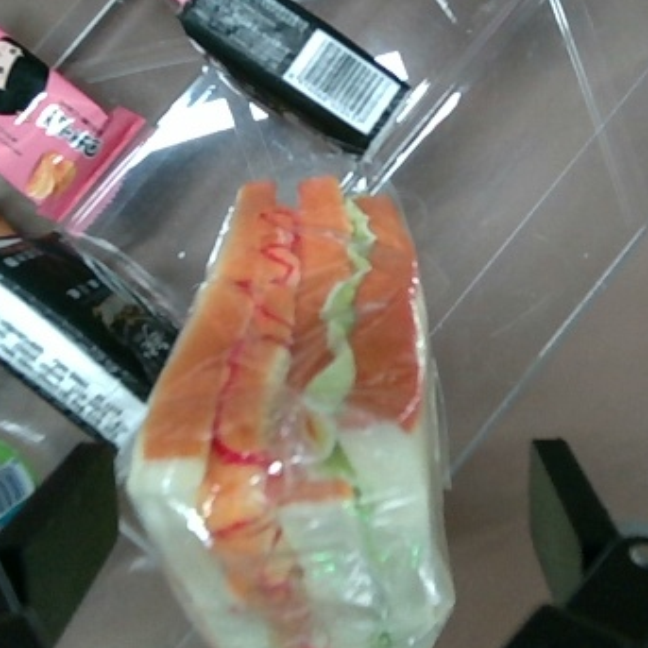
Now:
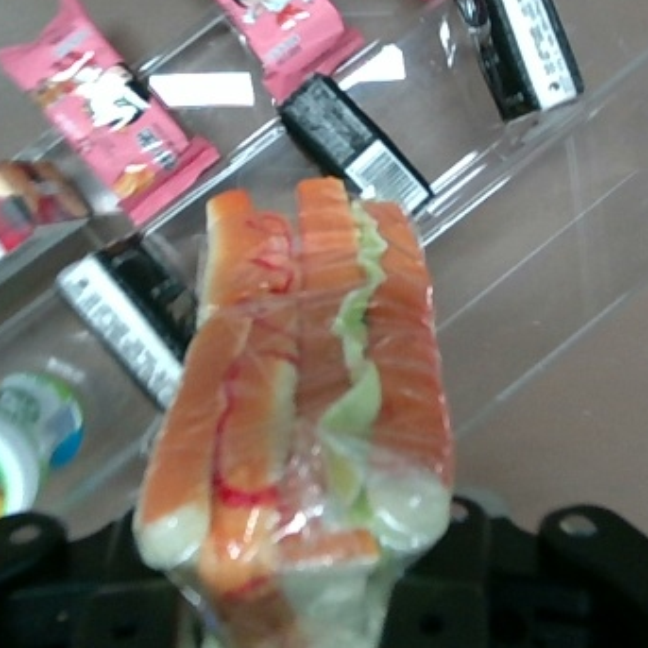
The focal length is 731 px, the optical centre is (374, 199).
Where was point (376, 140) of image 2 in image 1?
[316, 30]
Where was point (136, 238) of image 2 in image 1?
[51, 238]
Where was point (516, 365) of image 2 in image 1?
[574, 313]
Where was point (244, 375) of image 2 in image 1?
moved
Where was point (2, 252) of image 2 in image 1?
out of view
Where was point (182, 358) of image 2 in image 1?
[120, 372]
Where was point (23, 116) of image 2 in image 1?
out of view
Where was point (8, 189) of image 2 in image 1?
out of view
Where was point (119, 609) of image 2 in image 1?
on the gripper
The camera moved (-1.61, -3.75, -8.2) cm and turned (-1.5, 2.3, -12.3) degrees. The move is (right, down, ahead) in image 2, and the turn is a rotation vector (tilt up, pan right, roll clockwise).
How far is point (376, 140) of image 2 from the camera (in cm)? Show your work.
In image 1: (316, 30)
Lens distortion: small
Without the rotation = (316, 30) rotated by (1.5, -2.3, 12.3) degrees = (326, -2)
Disparity in y = -2 − 140 = -142 px
Pixels from centre = -2 − 199 = -201 px
Depth = (focal length × move down − pixels from centre × move ahead) / disparity = (731 × (-3.75) − (-201) × (-8.2)) / (-142) = (-2741.25 − 1648.2) / (-142) = -4389.45 / (-142) = 30.9 cm
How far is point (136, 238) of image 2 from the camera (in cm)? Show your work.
In image 1: (51, 238)
Lens distortion: small
Without the rotation = (51, 238) rotated by (1.5, -2.3, 12.3) degrees = (17, 145)
Disparity in x = 17 − 136 = -119 px
Pixels from centre = 17 − 374 = -357 px
Depth = (focal length × move right − pixels from centre × move ahead) / disparity = (731 × (-1.61) − (-357) × (-8.2)) / (-119) = (-1176.91 − 2927.4) / (-119) = -4104.31 / (-119) = 34.5 cm
